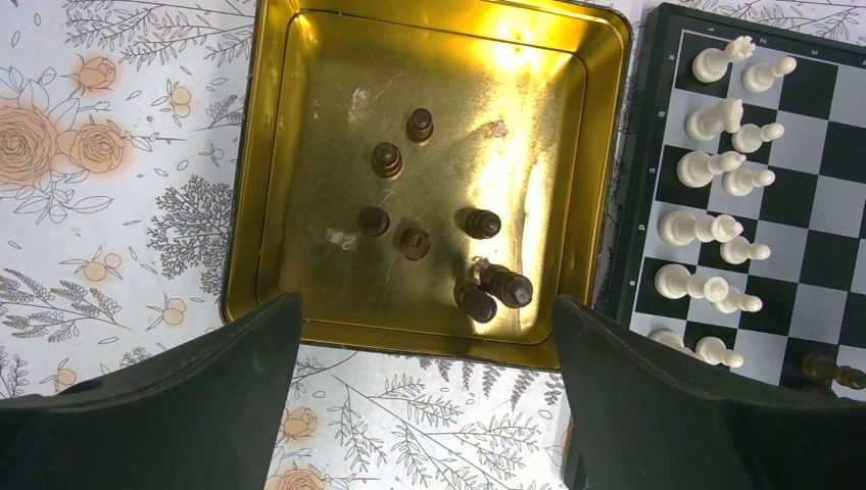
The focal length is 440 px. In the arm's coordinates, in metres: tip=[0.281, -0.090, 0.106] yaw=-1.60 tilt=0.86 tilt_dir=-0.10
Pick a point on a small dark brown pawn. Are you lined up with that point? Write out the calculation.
Small dark brown pawn: at (386, 157)
Spot straight below the gripper: (415, 280)
Offset right in the image ≈ -0.015 m
Offset up in the image ≈ 0.061 m
Image right, in the arm's axes = (cos(yaw), sin(yaw)) = (cos(-1.60), sin(-1.60)) = (-0.029, -1.000)
Image up, in the arm's axes = (-sin(yaw), cos(yaw)) = (1.000, -0.029)
Move = offset right × image right + offset up × image up = -0.015 × (-0.029, -1.000) + 0.061 × (1.000, -0.029) = (0.061, 0.013) m
New position = tip + move = (0.281, -0.090) + (0.061, 0.013) = (0.342, -0.077) m
Distance to move = √(0.061² + 0.013²) = 0.062 m
Lined up (within 0.02 m)? 0.062 ≥ 0.02, so no
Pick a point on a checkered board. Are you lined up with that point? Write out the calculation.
Checkered board: at (801, 214)
Spot straight below the gripper: (415, 280)
Offset right in the image ≈ 0.220 m
Offset up in the image ≈ 0.037 m
Image right, in the arm's axes = (cos(yaw), sin(yaw)) = (cos(-1.60), sin(-1.60)) = (-0.029, -1.000)
Image up, in the arm's axes = (-sin(yaw), cos(yaw)) = (1.000, -0.029)
Move = offset right × image right + offset up × image up = 0.220 × (-0.029, -1.000) + 0.037 × (1.000, -0.029) = (0.031, -0.221) m
New position = tip + move = (0.281, -0.090) + (0.031, -0.221) = (0.312, -0.311) m
Distance to move = √(0.031² + (-0.221)²) = 0.223 m
Lined up (within 0.02 m)? 0.223 ≥ 0.02, so no
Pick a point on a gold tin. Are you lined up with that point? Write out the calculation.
Gold tin: at (510, 65)
Spot straight below the gripper: (415, 280)
Offset right in the image ≈ 0.052 m
Offset up in the image ≈ 0.119 m
Image right, in the arm's axes = (cos(yaw), sin(yaw)) = (cos(-1.60), sin(-1.60)) = (-0.029, -1.000)
Image up, in the arm's axes = (-sin(yaw), cos(yaw)) = (1.000, -0.029)
Move = offset right × image right + offset up × image up = 0.052 × (-0.029, -1.000) + 0.119 × (1.000, -0.029) = (0.117, -0.055) m
New position = tip + move = (0.281, -0.090) + (0.117, -0.055) = (0.398, -0.145) m
Distance to move = √(0.117² + (-0.055)²) = 0.129 m
Lined up (within 0.02 m)? 0.129 ≥ 0.02, so no
